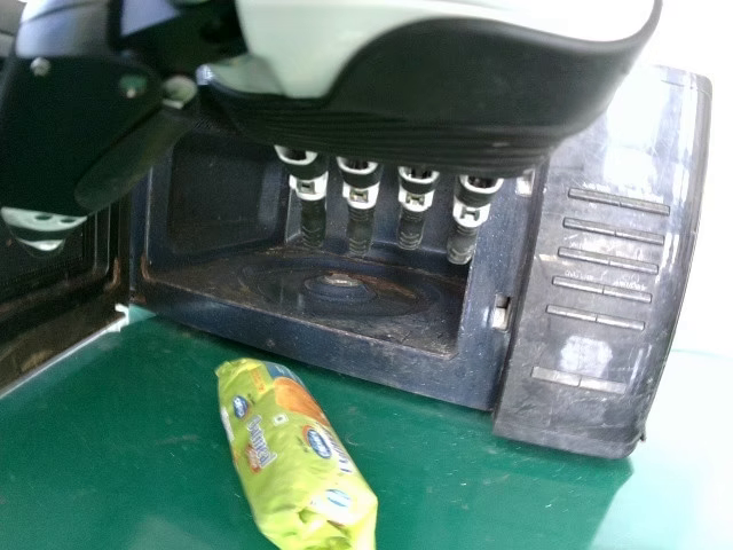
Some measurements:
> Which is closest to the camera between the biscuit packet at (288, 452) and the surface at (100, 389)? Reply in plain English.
Looking at the biscuit packet at (288, 452) and the surface at (100, 389), the camera sits closer to the biscuit packet at (288, 452).
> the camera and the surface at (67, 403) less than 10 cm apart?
no
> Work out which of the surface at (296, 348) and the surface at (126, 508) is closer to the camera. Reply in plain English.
From the camera's viewpoint, the closer of the surface at (296, 348) and the surface at (126, 508) is the surface at (126, 508).
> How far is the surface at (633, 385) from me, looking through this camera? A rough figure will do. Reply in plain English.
From where the picture was taken, the surface at (633, 385) is about 23 cm away.
